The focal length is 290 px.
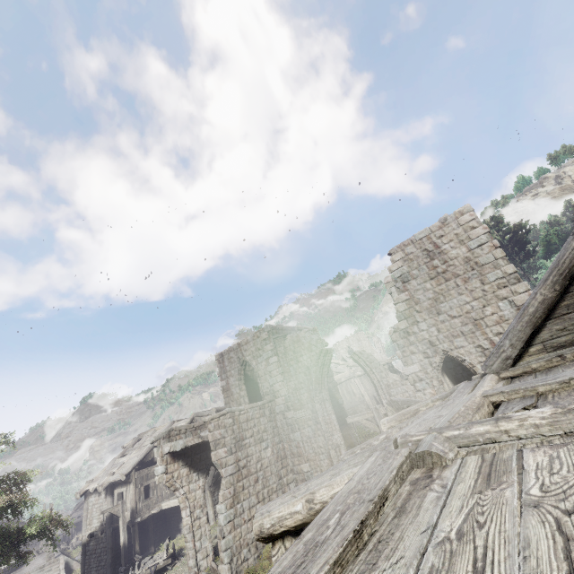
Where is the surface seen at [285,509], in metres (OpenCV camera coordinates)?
(-0.02, 2.87, 3.70)

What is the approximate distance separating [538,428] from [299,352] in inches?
630

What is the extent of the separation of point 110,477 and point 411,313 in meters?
24.9

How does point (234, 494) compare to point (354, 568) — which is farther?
point (234, 494)

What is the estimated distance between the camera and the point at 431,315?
13.7 meters

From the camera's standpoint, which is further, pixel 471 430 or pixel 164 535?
pixel 164 535

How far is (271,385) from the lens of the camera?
18.4 metres

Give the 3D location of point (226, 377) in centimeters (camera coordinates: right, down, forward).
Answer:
(-447, 665, 2119)

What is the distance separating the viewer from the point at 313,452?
1630 centimetres

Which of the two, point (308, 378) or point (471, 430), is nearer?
point (471, 430)

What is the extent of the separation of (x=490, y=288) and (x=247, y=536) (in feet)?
50.9

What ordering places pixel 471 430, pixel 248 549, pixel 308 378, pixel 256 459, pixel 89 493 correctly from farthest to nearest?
pixel 89 493 > pixel 308 378 > pixel 256 459 > pixel 248 549 > pixel 471 430

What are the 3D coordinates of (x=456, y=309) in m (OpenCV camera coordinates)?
(7.71, 1.04, 13.09)

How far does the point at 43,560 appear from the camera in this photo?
28922 millimetres

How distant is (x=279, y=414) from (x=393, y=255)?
11.6m

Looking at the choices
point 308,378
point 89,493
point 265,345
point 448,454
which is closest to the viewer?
point 448,454

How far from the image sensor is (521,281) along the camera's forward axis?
11.8m

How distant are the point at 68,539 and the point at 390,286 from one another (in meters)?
61.7

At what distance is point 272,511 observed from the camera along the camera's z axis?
3838 millimetres

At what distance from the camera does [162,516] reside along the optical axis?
24344mm

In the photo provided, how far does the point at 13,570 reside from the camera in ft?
92.1

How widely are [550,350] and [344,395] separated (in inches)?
955

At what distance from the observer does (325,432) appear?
626 inches
